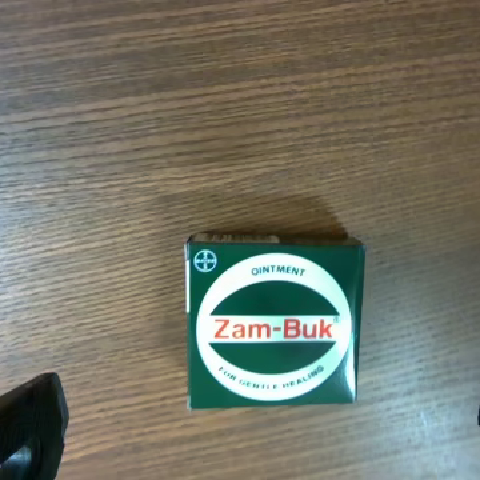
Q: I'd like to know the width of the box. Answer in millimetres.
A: The box: about 62 millimeters.
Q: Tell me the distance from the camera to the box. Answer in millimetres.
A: It's about 155 millimeters away.
